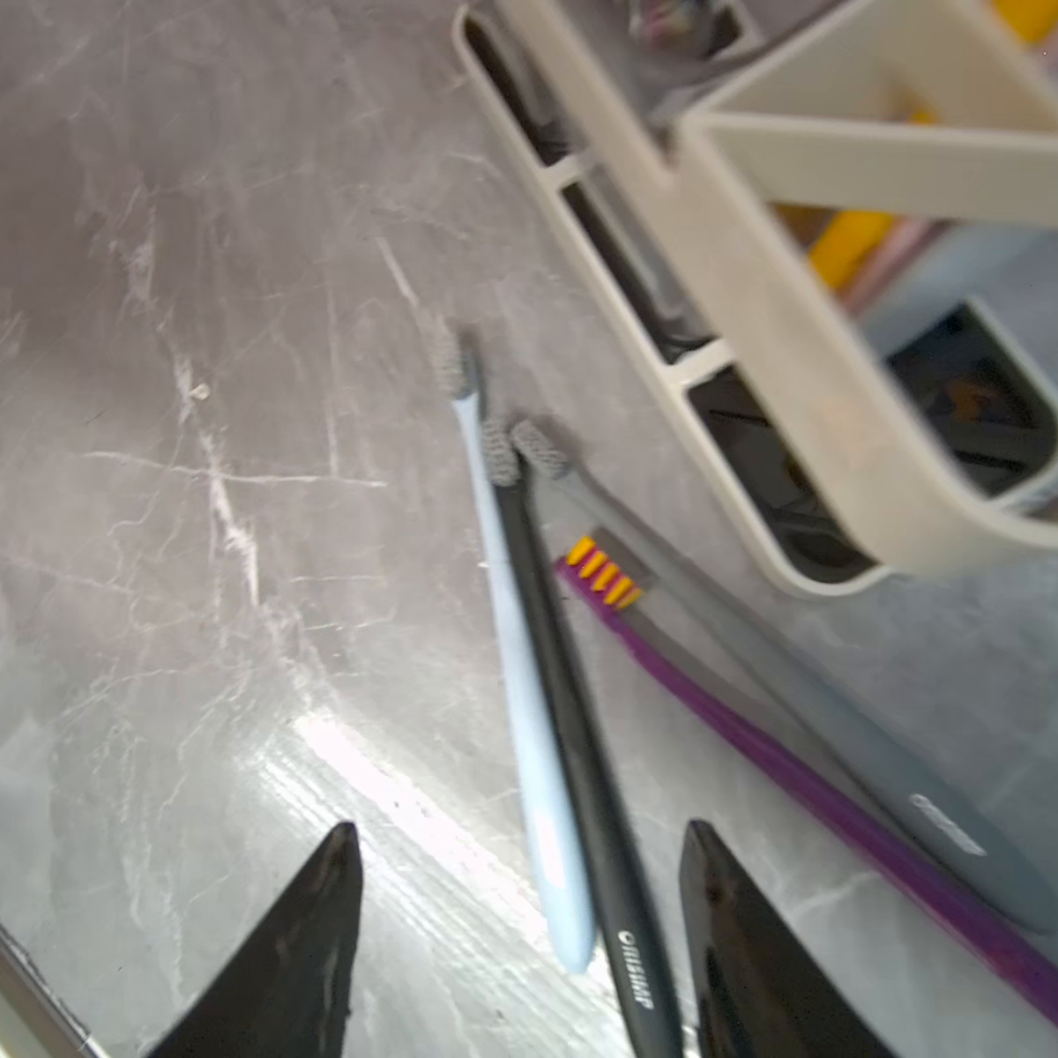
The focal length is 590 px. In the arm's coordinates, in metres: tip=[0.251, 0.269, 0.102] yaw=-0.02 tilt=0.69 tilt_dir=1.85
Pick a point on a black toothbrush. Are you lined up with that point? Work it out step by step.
Black toothbrush: pixel (573, 732)
Spot straight below the gripper: (592, 756)
Error right in the picture ≈ -0.006 m
Error up in the picture ≈ 0.006 m
Picture right, in the arm's axes = (cos(yaw), sin(yaw)) = (cos(-0.02), sin(-0.02)) = (1.000, -0.020)
Picture up, in the arm's axes = (-sin(yaw), cos(yaw)) = (0.020, 1.000)
Move = error right · picture right + error up · picture up = -0.006 · (1.000, -0.020) + 0.006 · (0.020, 1.000) = (-0.006, 0.006) m
New position = tip + move = (0.251, 0.269) + (-0.006, 0.006) = (0.245, 0.275) m
Length of the move = √((-0.006)² + 0.006²) = 0.008 m
Lined up (within 0.02 m)? 0.008 < 0.02, so yes
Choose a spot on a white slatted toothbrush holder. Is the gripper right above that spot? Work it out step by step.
White slatted toothbrush holder: pixel (792, 347)
Spot straight below the gripper: (592, 756)
Error right in the picture ≈ 0.042 m
Error up in the picture ≈ 0.070 m
Picture right, in the arm's axes = (cos(yaw), sin(yaw)) = (cos(-0.02), sin(-0.02)) = (1.000, -0.020)
Picture up, in the arm's axes = (-sin(yaw), cos(yaw)) = (0.020, 1.000)
Move = error right · picture right + error up · picture up = 0.042 · (1.000, -0.020) + 0.070 · (0.020, 1.000) = (0.043, 0.069) m
New position = tip + move = (0.251, 0.269) + (0.043, 0.069) = (0.294, 0.338) m
Length of the move = √(0.043² + 0.069²) = 0.081 m
Lined up (within 0.02 m)? 0.081 ≥ 0.02, so no
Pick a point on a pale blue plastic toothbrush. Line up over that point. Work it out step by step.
Pale blue plastic toothbrush: pixel (518, 659)
Spot straight below the gripper: (592, 756)
Error right in the picture ≈ -0.024 m
Error up in the picture ≈ 0.026 m
Picture right, in the arm's axes = (cos(yaw), sin(yaw)) = (cos(-0.02), sin(-0.02)) = (1.000, -0.020)
Picture up, in the arm's axes = (-sin(yaw), cos(yaw)) = (0.020, 1.000)
Move = error right · picture right + error up · picture up = -0.024 · (1.000, -0.020) + 0.026 · (0.020, 1.000) = (-0.023, 0.026) m
New position = tip + move = (0.251, 0.269) + (-0.023, 0.026) = (0.228, 0.295) m
Length of the move = √((-0.023)² + 0.026²) = 0.035 m
Lined up already (within 0.02 m)? 0.035 ≥ 0.02, so no
